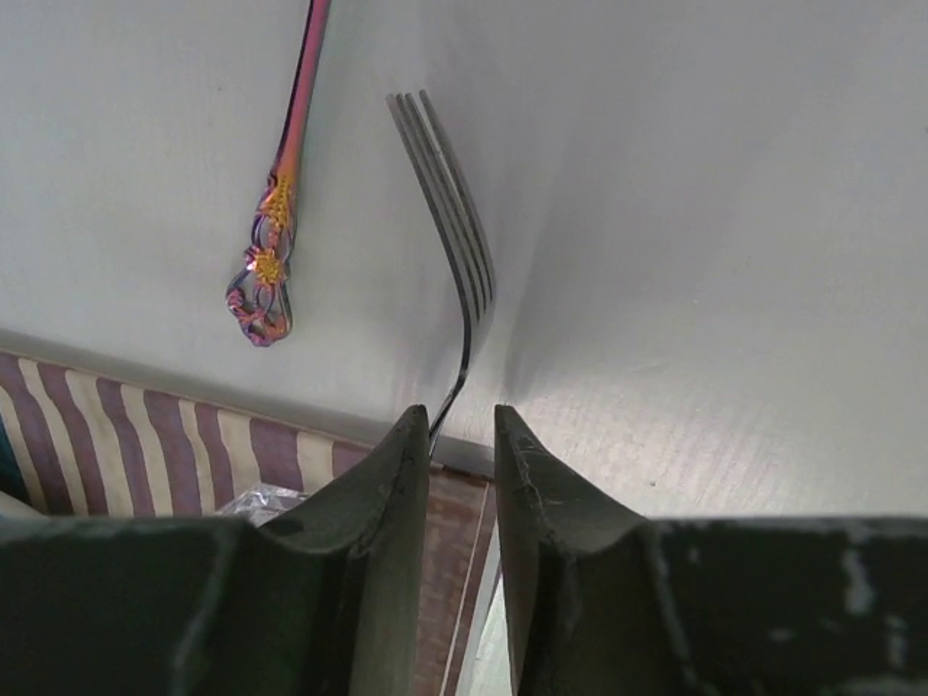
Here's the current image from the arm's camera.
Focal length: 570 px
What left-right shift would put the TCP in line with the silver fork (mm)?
left by 6
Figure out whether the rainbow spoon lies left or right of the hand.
left
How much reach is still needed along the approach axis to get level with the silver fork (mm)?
36
